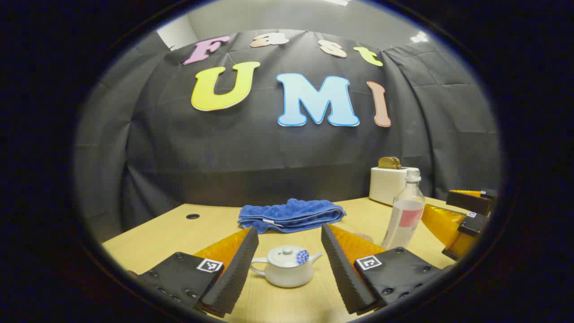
Need the farther of the point at x=219, y=224 and the point at x=193, y=130 from the camera.
=> point at x=193, y=130
Does the point at x=202, y=214 sit beyond the 20 cm mark from the camera?
=> Yes
What depth would a depth sensor at the camera report for the point at x=379, y=83 in centimeters? Just the number.
=> 58.3
Distance of the point at x=177, y=220 from the lens in centimeters? Just the number.
=> 37.4
does the point at x=363, y=99 exceed 30 cm in distance from the camera
=> Yes
How far back from the lens is the point at x=341, y=89 in centimeters? Just the number.
=> 58.9
If you measured straight from the point at x=341, y=89 to the point at x=219, y=224 with a ruler, what would you get in centimeters? Just the number.
=> 84.6
In the actual world, the point at x=363, y=99 is how far from the point at x=177, y=220 in centimeters? Just the number.
=> 102.5
